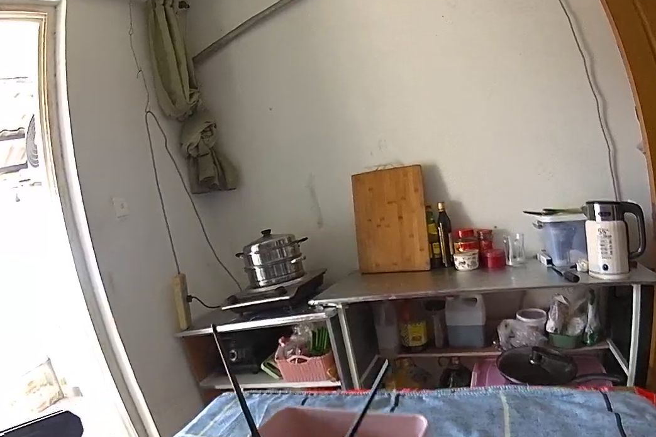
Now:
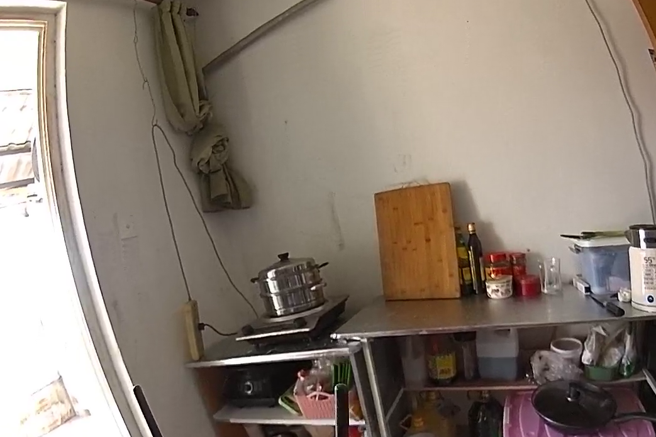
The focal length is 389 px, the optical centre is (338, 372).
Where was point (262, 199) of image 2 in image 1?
[247, 181]
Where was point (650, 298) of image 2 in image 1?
[605, 266]
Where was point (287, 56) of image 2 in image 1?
[273, 48]
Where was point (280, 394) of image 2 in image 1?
[263, 360]
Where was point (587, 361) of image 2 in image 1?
[551, 329]
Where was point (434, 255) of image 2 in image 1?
[406, 231]
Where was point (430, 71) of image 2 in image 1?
[406, 62]
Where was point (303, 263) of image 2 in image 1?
[284, 238]
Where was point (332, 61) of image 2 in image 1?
[314, 53]
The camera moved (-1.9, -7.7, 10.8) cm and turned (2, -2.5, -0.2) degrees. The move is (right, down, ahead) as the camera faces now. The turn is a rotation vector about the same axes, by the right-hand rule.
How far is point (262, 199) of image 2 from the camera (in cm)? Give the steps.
Match in image 1: (247, 181)
Lens distortion: too large to triangulate
Depth ≈ 159.5 cm
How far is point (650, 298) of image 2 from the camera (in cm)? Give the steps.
Match in image 1: (605, 266)
Lens distortion: too large to triangulate
Depth ≈ 79.5 cm
